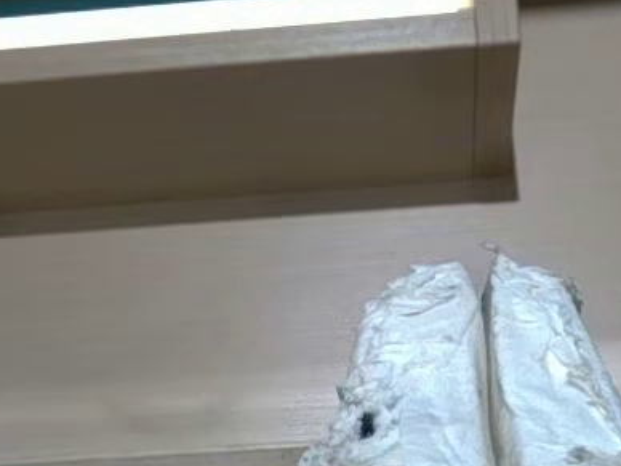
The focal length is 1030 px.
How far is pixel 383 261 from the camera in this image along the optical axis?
20.80 inches

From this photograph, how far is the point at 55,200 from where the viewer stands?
1.813 feet

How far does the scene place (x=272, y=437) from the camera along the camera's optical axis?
19.60 inches

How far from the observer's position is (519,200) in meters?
0.532

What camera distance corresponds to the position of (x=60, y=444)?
0.510 m

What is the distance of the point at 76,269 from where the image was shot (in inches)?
21.55

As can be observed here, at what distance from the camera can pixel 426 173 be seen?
537 millimetres

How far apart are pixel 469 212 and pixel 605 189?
0.071m

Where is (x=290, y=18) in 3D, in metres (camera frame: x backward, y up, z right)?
(-0.652, 0.128, -0.011)

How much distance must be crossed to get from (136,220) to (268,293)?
0.082 metres

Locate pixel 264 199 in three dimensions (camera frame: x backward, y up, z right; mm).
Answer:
(-549, 16, -23)

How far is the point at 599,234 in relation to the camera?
0.519m

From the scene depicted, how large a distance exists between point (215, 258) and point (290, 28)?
140mm

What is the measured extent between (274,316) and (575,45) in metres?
0.221

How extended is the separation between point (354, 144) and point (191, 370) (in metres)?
0.137

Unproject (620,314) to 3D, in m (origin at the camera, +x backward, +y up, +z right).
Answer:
(-0.500, -0.040, 0.153)

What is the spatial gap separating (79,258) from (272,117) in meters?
0.137

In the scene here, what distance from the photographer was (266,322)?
52.1 cm
